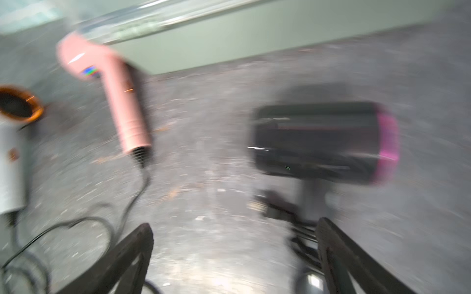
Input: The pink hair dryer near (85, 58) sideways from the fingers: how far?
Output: left 25.0 cm
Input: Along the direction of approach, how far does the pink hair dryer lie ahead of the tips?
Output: 24.3 cm
